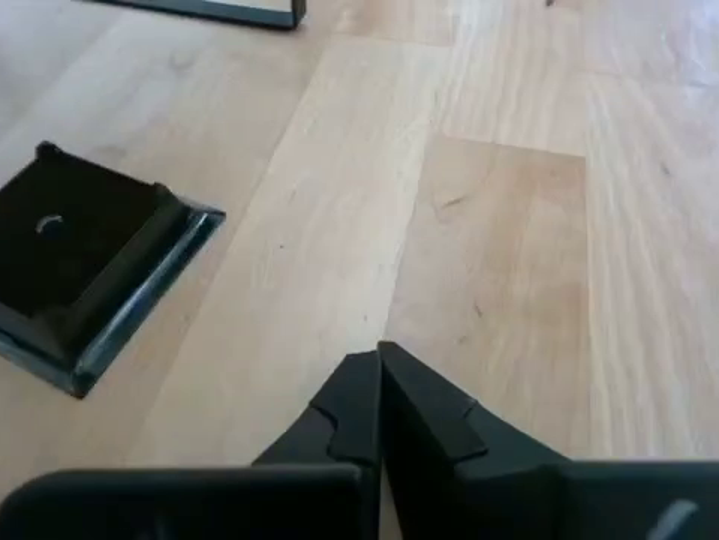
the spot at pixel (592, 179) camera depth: 6 inches
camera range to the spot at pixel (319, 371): 5 inches
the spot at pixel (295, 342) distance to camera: 5 inches
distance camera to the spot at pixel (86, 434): 4 inches
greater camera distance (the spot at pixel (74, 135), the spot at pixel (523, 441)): The spot at pixel (74, 135)
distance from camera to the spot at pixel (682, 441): 4 inches
